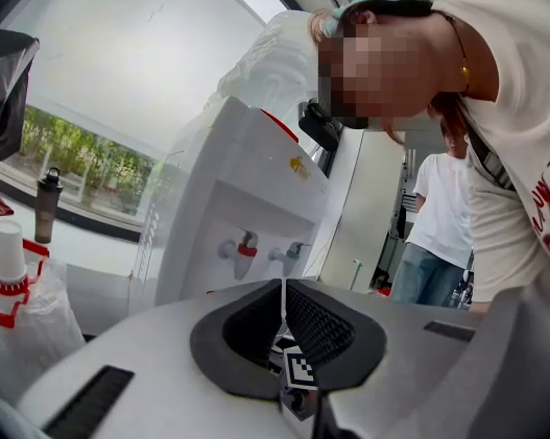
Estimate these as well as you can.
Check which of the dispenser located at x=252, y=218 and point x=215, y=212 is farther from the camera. The dispenser located at x=252, y=218 is more distant.
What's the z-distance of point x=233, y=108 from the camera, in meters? The camera is 0.142 m from point x=233, y=108.
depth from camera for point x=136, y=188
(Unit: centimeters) 65.6 cm, roughly.
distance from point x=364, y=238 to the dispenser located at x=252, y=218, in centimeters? I get 120.7 cm.
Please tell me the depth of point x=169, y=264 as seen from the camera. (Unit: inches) Looks like 5.8 in.
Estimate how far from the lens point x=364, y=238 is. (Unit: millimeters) I'd estimate 1149 mm.
